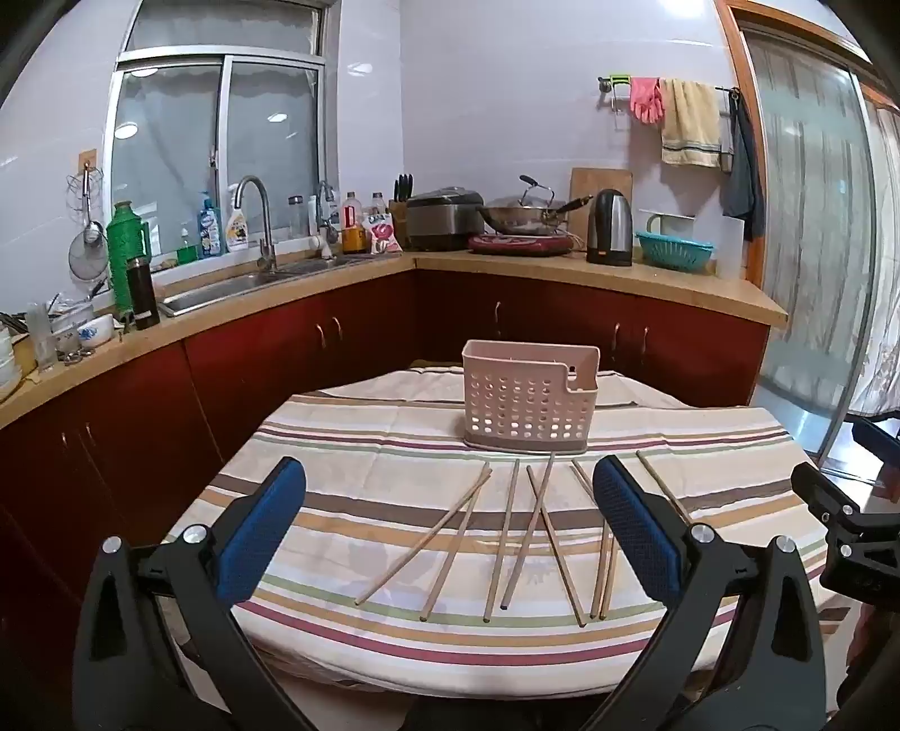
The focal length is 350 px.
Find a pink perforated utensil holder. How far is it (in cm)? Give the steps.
Location: (529, 394)
Endpoints: (464, 394), (595, 401)
Size in pixels = sqrt((595 - 464)^2 + (401 - 394)^2) = 131 px
Actual size: about 17.9 cm
Depth = focal length * actual size / size in pixels = 350 * 17.9 / 131 = 47.8 cm
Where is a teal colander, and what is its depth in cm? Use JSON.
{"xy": [670, 252], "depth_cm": 89.1}
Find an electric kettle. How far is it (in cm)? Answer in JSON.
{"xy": [611, 239], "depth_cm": 88.0}
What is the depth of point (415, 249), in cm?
133.3
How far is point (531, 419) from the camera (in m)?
0.462
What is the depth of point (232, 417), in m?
0.732
